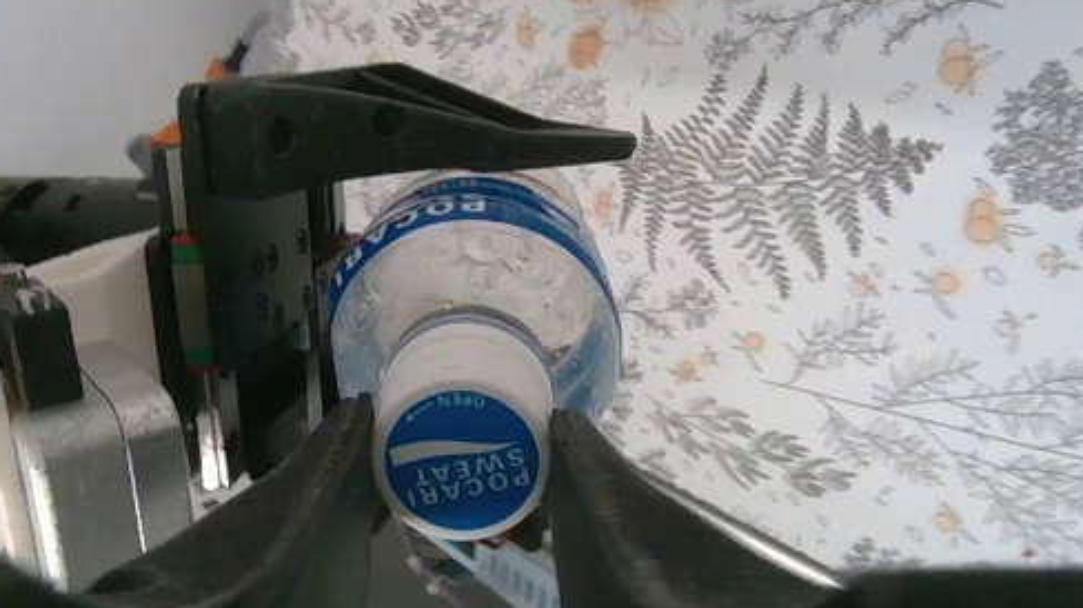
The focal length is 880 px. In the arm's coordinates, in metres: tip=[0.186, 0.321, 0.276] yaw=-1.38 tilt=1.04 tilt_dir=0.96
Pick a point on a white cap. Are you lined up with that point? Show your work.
White cap: pixel (467, 398)
Going straight down, the gripper lands at: (1018, 270)
Gap right in the picture ≈ 0.012 m, ignoring height (the point only appears left of the landing spot because of the viewpoint)
Gap up in the picture ≈ 0.009 m, ignoring height (the point only appears below the landing spot because of the viewpoint)
Picture right, in the arm's axes = (cos(yaw), sin(yaw)) = (cos(-1.38), sin(-1.38)) = (0.190, -0.982)
Picture up, in the arm's axes = (-sin(yaw), cos(yaw)) = (0.982, 0.190)
Move = gap right × picture right + gap up × picture up = 0.012 × (0.190, -0.982) + 0.009 × (0.982, 0.190) = (0.011, -0.010) m
New position = tip + move = (0.186, 0.321) + (0.011, -0.010) = (0.197, 0.311) m
Distance to move = √(0.011² + (-0.010)²) = 0.015 m
Lined up (within 0.02 m)? 0.015 < 0.02, so yes
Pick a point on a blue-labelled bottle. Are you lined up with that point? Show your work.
Blue-labelled bottle: pixel (473, 298)
Going straight down, the gripper lands at: (1018, 270)
Gap right in the picture ≈ -0.016 m
Gap up in the picture ≈ 0.017 m, ignoring height (the point only appears below the landing spot because of the viewpoint)
Picture right, in the arm's axes = (cos(yaw), sin(yaw)) = (cos(-1.38), sin(-1.38)) = (0.190, -0.982)
Picture up, in the arm's axes = (-sin(yaw), cos(yaw)) = (0.982, 0.190)
Move = gap right × picture right + gap up × picture up = -0.016 × (0.190, -0.982) + 0.017 × (0.982, 0.190) = (0.014, 0.019) m
New position = tip + move = (0.186, 0.321) + (0.014, 0.019) = (0.200, 0.340) m
Distance to move = √(0.014² + 0.019²) = 0.024 m
Lined up (within 0.02 m)? 0.024 ≥ 0.02, so no
